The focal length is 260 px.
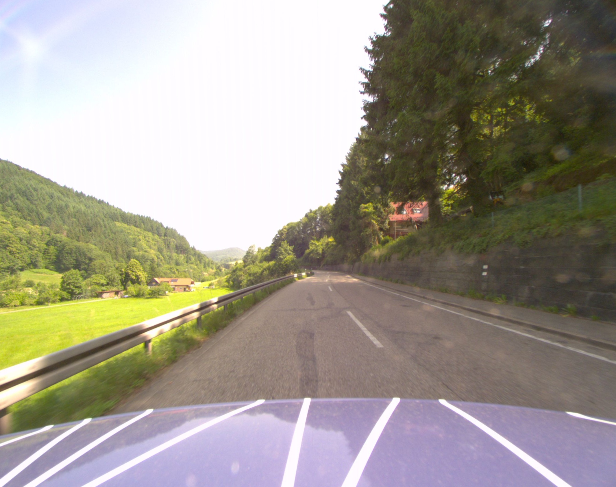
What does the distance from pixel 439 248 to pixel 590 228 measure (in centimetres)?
790

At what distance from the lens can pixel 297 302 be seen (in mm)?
12311

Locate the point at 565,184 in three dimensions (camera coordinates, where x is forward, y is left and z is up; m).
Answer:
(22.55, -21.58, 4.87)

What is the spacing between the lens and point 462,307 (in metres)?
9.64

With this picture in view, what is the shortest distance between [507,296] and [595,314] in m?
2.82

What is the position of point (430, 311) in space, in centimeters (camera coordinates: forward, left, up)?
(959, -457, -254)

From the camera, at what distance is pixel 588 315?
620 centimetres

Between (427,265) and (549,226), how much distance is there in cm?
785

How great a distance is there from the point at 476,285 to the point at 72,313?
94633mm

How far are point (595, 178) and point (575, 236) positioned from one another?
56.2ft

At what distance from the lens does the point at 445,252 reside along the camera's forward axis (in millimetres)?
13729

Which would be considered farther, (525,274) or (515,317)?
(525,274)

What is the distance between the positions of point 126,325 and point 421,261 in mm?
53152

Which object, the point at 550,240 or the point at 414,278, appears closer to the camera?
the point at 550,240

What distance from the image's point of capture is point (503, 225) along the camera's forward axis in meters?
10.6

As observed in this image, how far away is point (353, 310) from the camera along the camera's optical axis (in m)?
10.1

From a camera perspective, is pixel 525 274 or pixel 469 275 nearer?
pixel 525 274

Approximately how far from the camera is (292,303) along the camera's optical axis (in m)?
12.0

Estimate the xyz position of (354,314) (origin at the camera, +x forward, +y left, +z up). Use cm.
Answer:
(921, -166, -256)

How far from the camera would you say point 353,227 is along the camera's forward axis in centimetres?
4730

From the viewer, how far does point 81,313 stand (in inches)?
2830

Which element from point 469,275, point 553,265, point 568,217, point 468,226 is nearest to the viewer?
point 553,265

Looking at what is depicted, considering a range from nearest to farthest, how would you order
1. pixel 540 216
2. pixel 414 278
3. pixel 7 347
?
pixel 540 216 → pixel 414 278 → pixel 7 347
